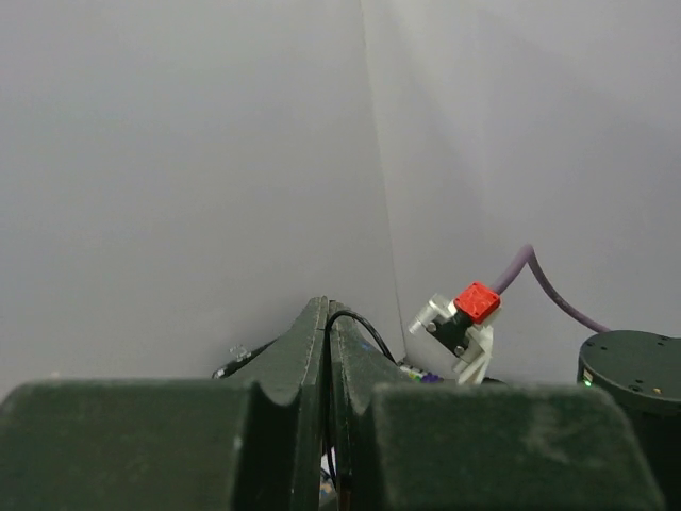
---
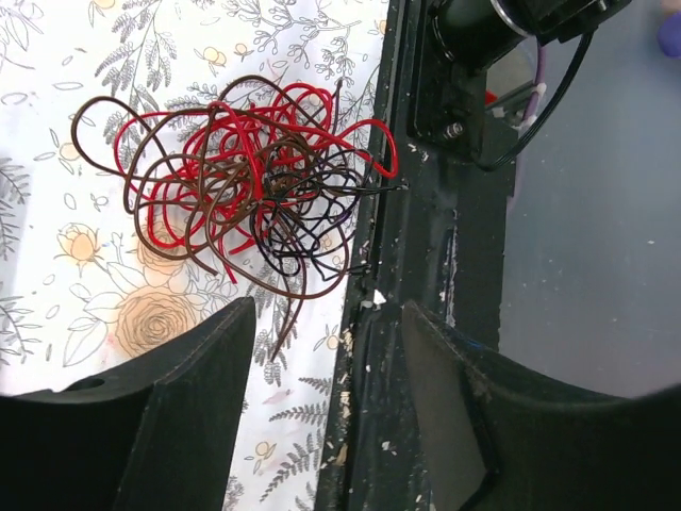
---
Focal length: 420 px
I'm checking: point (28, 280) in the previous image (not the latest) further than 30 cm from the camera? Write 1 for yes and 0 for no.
1

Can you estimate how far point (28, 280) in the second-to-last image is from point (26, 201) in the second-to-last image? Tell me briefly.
My estimate is 10.1 cm.

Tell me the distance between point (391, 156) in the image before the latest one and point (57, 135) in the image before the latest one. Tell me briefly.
Straight line: 58.6 cm.

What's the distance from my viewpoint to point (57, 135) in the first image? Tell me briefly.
I'd estimate 53.5 cm.

